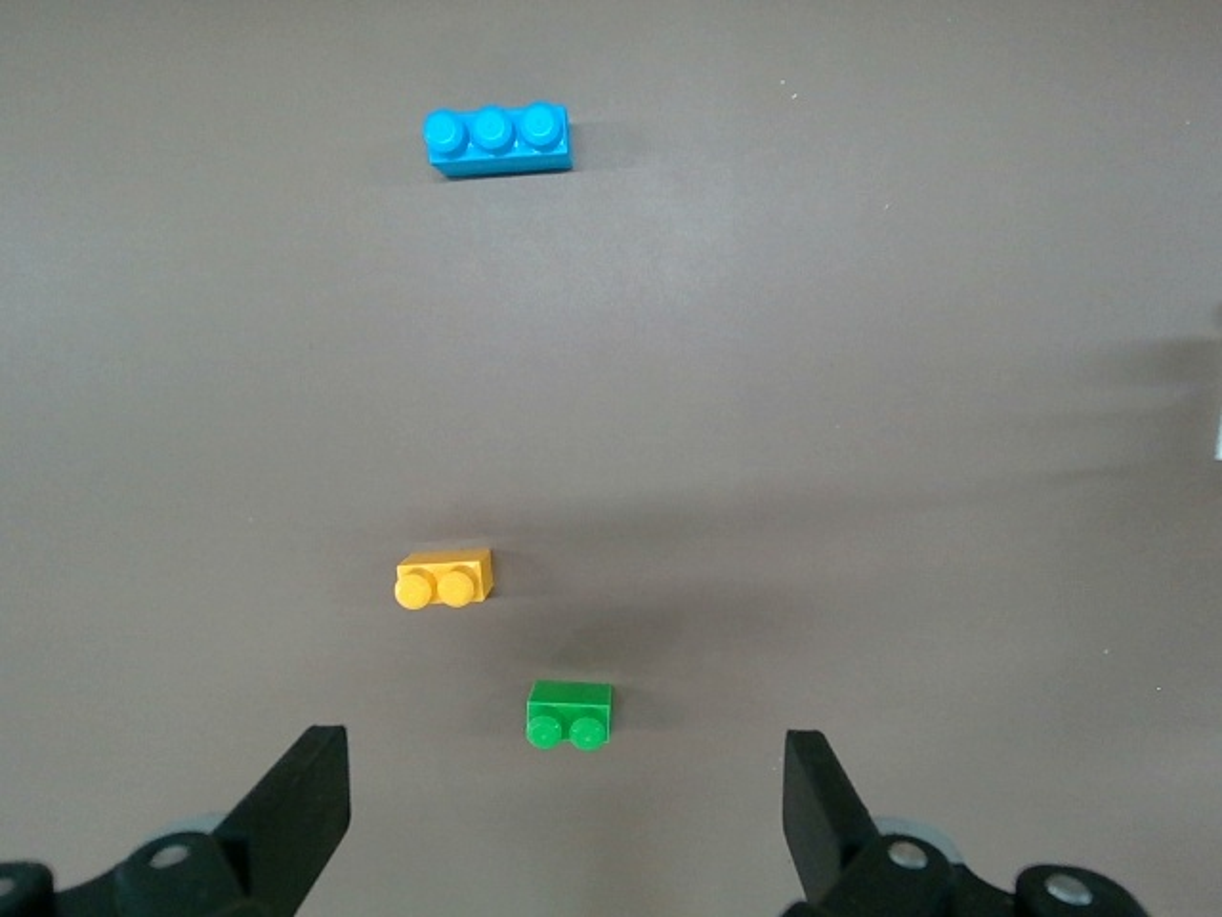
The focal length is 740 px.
Sliding the green two-stud brick seen at <569, 715> over to the yellow block seen at <443, 577> would move it in the image in this vertical direction: up.
The vertical direction in the picture that takes the yellow block seen at <443, 577> to the blue three-stud brick seen at <495, 138> is up.
